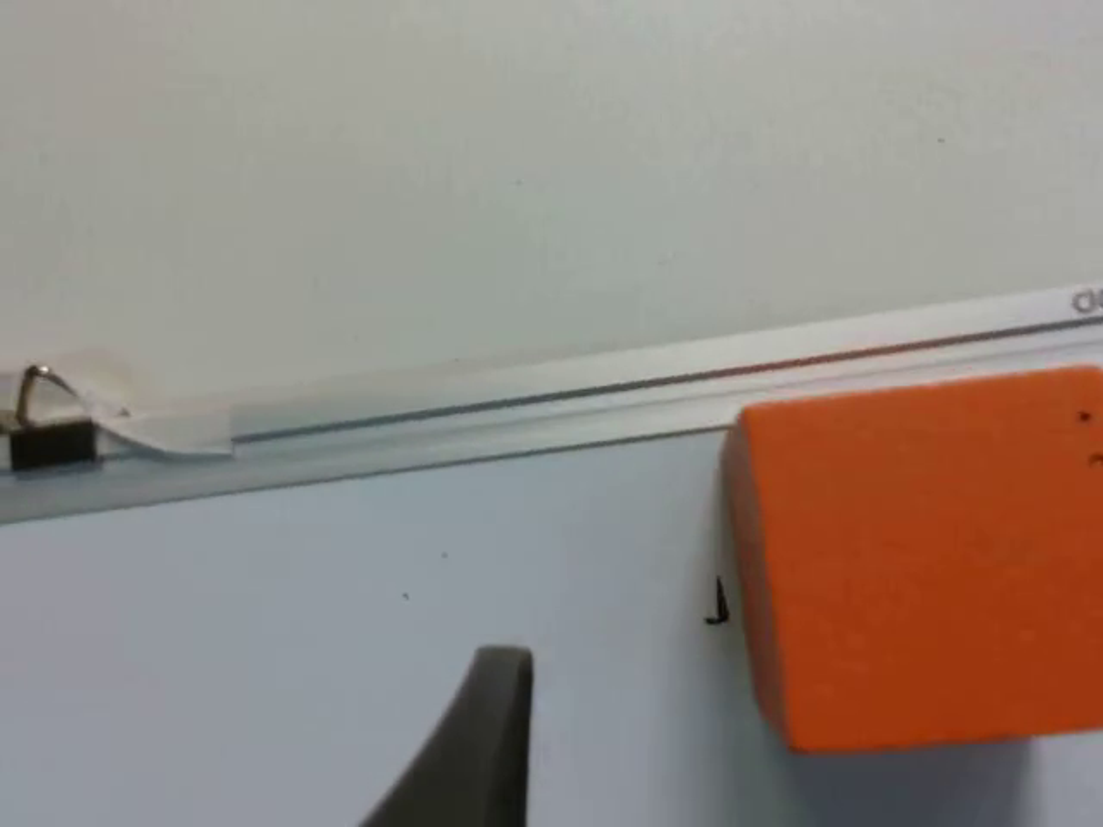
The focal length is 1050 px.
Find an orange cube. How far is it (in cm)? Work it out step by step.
Position in the image: (929, 562)
Opposite edges: (909, 388), (946, 743)
Span in the image = sqrt((946 - 909)^2 + (743 - 388)^2) = 357 px
Actual span: about 4.8 cm
Depth = focal length * actual span / span in the image = 1050 * 4.8 / 357 = 14.1 cm
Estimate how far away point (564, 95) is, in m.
0.213
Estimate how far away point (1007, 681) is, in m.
0.141
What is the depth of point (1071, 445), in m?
0.145
